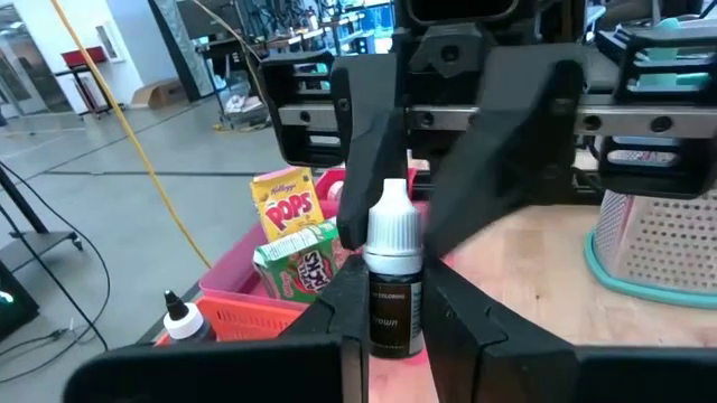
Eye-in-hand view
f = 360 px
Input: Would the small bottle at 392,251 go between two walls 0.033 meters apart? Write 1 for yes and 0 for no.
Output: 1
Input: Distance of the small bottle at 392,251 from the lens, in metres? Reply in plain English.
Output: The depth is 0.094 meters.
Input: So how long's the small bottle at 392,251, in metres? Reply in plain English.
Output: close to 0.047 meters
